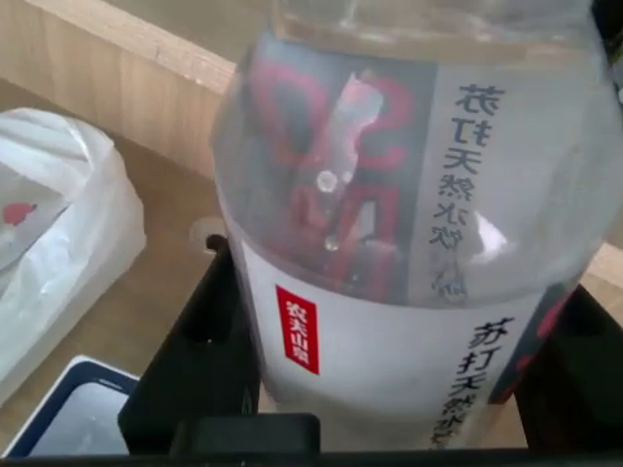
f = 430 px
The camera sees the point at (69, 413) at a depth of 302 millimetres.
The camera is separated from the point at (130, 341) by 402 millimetres.
The point at (144, 109) lies at roughly 518 millimetres from the camera.
Seen from the camera, the point at (161, 81) lies at a depth of 484 millimetres.
